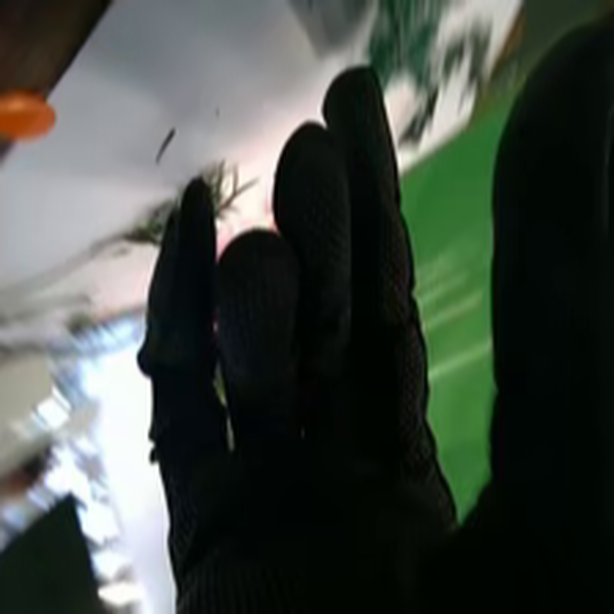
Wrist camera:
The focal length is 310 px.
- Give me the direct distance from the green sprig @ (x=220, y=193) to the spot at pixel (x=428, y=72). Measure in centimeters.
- About 12.8 cm
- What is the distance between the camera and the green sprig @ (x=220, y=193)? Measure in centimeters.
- About 17.6 cm
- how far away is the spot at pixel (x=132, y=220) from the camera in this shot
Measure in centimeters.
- About 15.4 cm
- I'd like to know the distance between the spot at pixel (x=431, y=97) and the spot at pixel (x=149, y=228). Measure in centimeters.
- About 18.7 cm
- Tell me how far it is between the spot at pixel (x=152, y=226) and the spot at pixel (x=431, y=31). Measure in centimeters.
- About 15.5 cm
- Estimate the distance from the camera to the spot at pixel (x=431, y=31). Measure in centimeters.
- About 15.0 cm
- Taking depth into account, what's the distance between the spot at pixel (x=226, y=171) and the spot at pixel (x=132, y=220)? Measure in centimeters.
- About 4.8 cm
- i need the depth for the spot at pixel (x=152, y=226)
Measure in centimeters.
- About 16.9 cm
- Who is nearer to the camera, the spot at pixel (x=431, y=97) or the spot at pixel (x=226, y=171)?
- The spot at pixel (x=226, y=171)
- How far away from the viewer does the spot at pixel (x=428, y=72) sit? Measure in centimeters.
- About 18.1 cm
